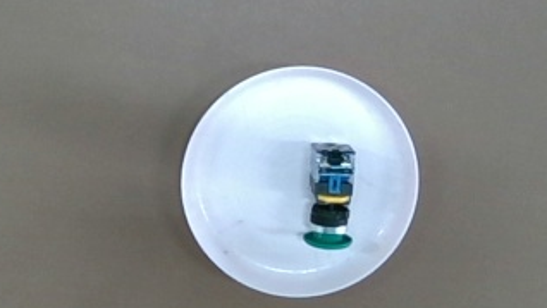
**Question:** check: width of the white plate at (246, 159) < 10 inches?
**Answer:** Yep

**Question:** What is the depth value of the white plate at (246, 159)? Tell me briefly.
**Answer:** The distance from the camera to the white plate at (246, 159) is 53 centimetres.

